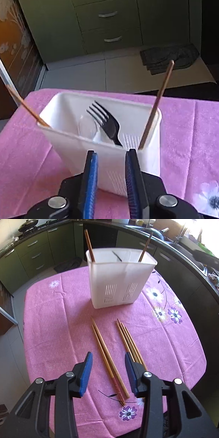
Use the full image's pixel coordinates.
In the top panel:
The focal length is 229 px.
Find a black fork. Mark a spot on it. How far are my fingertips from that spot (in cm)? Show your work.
Where the fingertips would meet: pixel (109, 166), depth ≈ 12.9 cm
Black fork: pixel (106, 124), depth ≈ 29.3 cm
Forward = object depth − fingertip depth = 29.3 − 12.9 = 16.4 cm
Right of the fingertips ≈ -0.2 cm
Down from the fingertips ≈ -1.0 cm
Total distance = √(forward² + right² + down²) = √(16.4² + (-0.2)² + (-1.0)²) = 16.4 cm
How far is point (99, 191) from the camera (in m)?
0.360
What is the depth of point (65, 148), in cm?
28.2
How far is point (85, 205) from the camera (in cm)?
8.2
